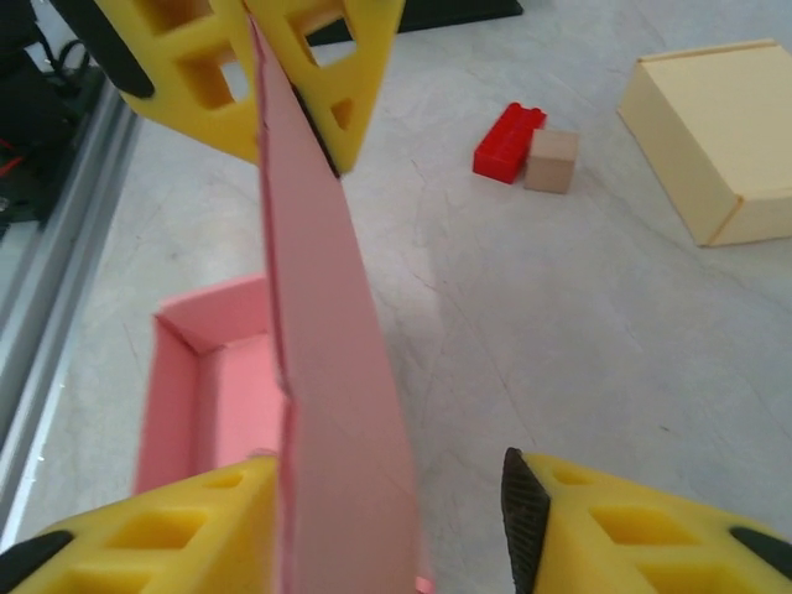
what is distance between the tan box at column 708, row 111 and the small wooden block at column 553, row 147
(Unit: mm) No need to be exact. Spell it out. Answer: one hundred three millimetres
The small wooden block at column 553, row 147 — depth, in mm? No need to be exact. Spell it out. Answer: three hundred twenty-four millimetres
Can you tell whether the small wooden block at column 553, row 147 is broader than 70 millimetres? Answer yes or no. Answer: no
